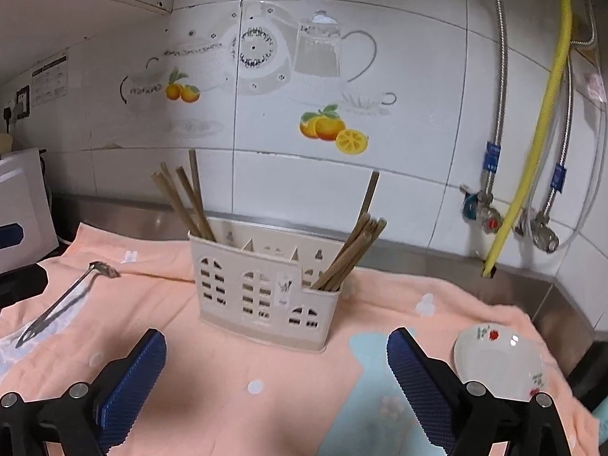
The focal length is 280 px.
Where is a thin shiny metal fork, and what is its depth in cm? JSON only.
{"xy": [100, 266], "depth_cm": 43.6}
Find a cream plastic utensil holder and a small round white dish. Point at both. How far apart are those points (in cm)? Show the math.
Cream plastic utensil holder: at (256, 277), depth ≈ 32.6 cm
Small round white dish: at (493, 356), depth ≈ 33.0 cm
Gap in the image plane ≈ 39.8 cm
Depth gap = 33.0 − 32.6 = 0.4 cm
Straight-line distance = √(gap in the image plane² + depth gap²) = √(39.8² + 0.4²) = 39.8 cm
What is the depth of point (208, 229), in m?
0.329
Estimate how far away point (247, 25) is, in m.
0.310
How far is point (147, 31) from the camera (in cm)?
33.3
